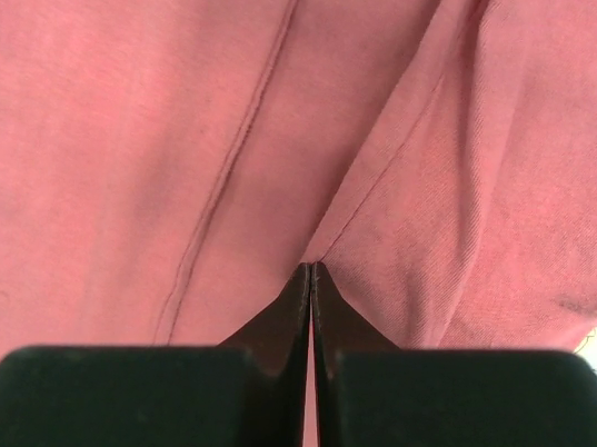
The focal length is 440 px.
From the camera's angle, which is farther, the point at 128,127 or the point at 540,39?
the point at 128,127

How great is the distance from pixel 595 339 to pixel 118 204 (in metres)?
0.193

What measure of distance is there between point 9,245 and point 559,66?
223 millimetres

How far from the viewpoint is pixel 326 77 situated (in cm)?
13.9

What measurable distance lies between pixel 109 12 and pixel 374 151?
0.320 feet

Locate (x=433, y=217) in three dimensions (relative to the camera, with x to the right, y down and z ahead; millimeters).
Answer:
(46, -2, 147)

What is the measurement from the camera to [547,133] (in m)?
0.135

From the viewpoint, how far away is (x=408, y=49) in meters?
0.132

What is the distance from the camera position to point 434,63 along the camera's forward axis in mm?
132

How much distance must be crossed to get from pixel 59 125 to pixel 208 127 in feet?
0.187

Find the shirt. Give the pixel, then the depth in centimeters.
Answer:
(127, 111), 15.4 centimeters

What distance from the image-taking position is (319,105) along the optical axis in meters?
0.143

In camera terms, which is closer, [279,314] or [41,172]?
[279,314]

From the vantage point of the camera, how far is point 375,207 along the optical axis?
148mm

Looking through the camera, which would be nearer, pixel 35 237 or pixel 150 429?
pixel 150 429

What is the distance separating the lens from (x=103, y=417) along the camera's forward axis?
32 mm

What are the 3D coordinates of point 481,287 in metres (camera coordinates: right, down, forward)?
(0.066, 0.023, 0.154)

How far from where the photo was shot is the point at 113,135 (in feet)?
0.521
